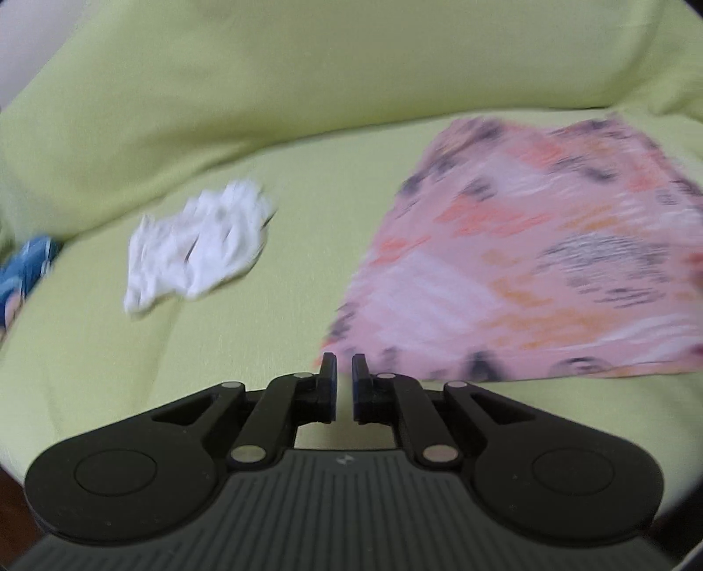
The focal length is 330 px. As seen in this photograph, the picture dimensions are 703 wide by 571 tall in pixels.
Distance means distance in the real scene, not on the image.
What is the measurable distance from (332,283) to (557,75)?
54.2 centimetres

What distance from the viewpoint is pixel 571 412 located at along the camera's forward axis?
0.447 feet

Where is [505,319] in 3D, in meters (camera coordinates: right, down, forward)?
(0.096, 0.022, 0.184)

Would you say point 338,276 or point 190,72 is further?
point 190,72

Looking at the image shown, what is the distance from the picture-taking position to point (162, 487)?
4.5 cm

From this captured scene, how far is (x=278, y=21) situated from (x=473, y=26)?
0.30 meters

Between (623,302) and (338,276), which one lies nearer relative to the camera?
(623,302)

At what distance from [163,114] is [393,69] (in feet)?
1.34

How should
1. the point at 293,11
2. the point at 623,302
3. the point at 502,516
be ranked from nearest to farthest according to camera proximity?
the point at 502,516, the point at 623,302, the point at 293,11

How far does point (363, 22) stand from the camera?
0.38 metres

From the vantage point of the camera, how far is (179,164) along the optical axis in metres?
0.53

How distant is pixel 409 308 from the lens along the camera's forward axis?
0.690 feet

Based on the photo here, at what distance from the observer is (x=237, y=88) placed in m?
0.46

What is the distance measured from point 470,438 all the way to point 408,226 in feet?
0.68

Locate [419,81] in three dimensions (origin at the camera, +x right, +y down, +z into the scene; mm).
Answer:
(115, -321, 443)

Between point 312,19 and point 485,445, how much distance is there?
550 mm

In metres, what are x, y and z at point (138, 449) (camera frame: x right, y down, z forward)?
(-0.045, 0.036, 0.054)

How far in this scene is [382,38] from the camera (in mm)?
396

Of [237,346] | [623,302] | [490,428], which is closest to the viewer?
[490,428]

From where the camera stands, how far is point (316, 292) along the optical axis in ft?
0.81

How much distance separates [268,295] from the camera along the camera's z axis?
0.26 metres

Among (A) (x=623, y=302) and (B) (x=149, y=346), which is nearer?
(A) (x=623, y=302)

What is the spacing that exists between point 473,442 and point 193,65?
634 millimetres
